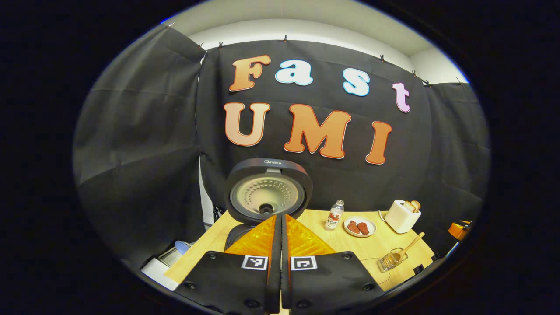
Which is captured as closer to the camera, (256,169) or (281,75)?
(256,169)

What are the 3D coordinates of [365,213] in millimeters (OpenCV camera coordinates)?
(589, 423, 763)

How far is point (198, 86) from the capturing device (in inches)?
31.19

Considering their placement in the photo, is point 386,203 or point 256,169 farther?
point 386,203

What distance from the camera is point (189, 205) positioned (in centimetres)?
88.6

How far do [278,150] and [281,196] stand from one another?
49.8 centimetres

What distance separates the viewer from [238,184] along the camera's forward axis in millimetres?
326

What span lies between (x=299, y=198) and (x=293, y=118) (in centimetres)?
55.9

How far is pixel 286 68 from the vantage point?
719mm

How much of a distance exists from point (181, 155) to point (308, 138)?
81.7 cm

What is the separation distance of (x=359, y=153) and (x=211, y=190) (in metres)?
1.139

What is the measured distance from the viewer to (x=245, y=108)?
809 millimetres

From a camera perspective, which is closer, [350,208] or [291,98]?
[291,98]

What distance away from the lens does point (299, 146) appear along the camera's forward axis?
0.800m

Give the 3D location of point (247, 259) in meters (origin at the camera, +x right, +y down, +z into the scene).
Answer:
(-0.018, 0.065, 0.060)

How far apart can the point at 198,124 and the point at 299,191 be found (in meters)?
0.913

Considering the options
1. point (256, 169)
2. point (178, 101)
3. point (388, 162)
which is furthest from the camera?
point (388, 162)

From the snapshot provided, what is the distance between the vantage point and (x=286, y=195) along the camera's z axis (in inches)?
14.27

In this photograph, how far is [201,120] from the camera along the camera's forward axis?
87.1 cm

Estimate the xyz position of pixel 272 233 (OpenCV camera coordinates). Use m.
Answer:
(-0.006, 0.071, 0.102)

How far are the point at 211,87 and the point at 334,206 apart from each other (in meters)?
1.166

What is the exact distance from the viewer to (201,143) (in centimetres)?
92.2

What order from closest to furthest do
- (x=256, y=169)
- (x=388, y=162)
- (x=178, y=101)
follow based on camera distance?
(x=256, y=169), (x=178, y=101), (x=388, y=162)
